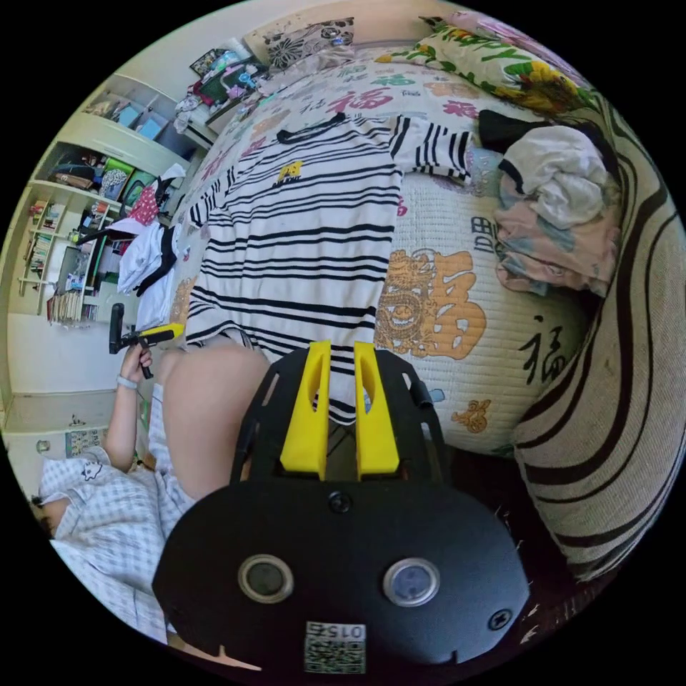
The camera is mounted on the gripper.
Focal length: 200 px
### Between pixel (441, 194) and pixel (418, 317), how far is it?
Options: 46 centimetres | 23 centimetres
23 centimetres

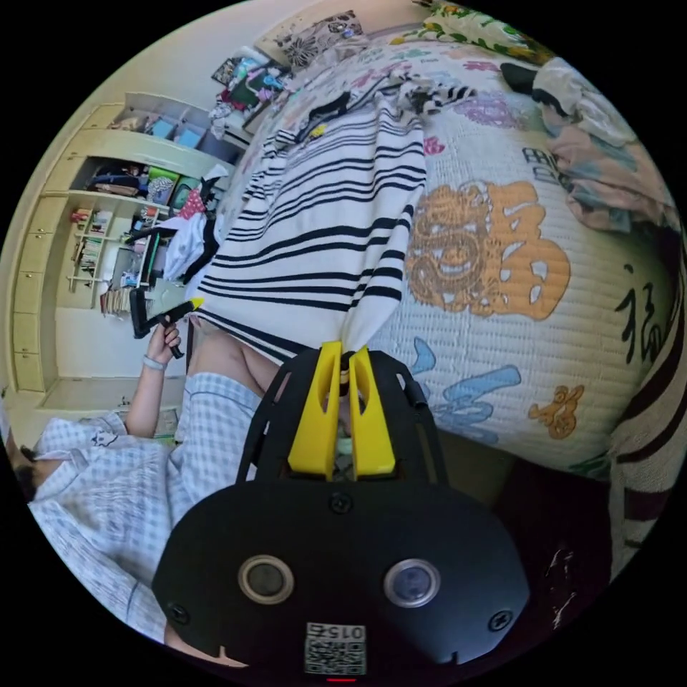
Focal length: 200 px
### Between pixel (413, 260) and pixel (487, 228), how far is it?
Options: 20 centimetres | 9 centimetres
9 centimetres

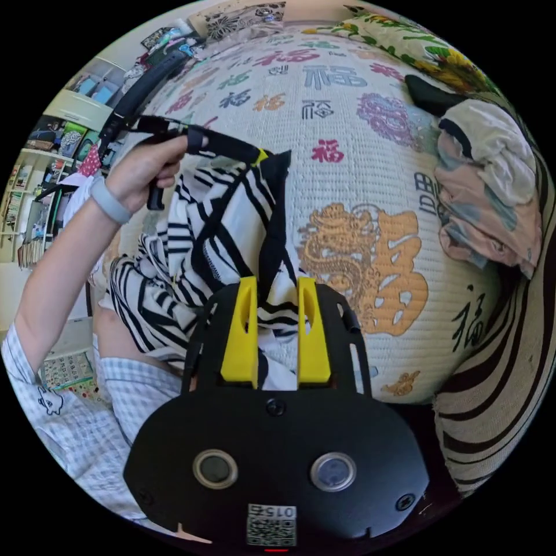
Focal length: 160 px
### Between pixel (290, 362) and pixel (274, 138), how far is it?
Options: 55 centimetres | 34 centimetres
34 centimetres

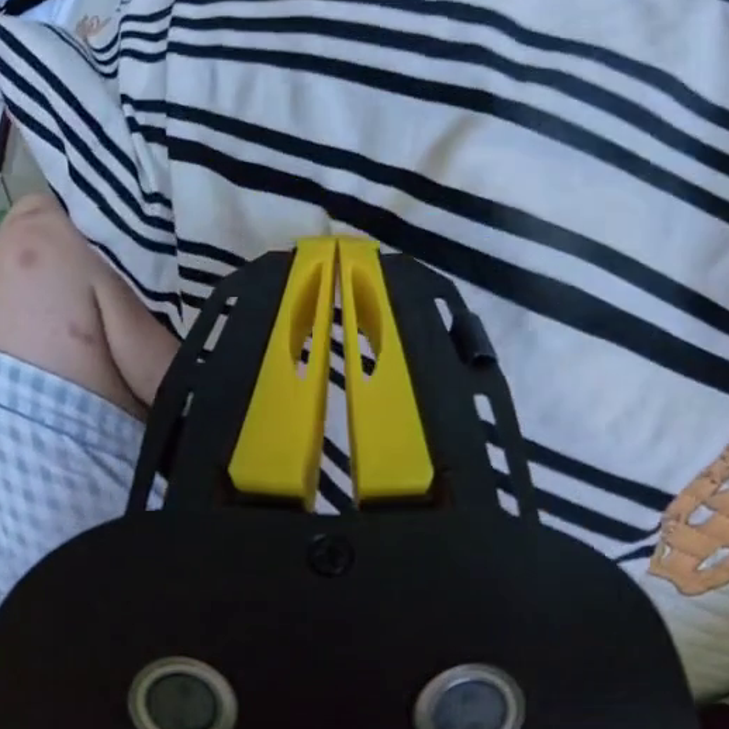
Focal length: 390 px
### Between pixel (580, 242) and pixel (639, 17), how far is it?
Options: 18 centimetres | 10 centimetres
10 centimetres

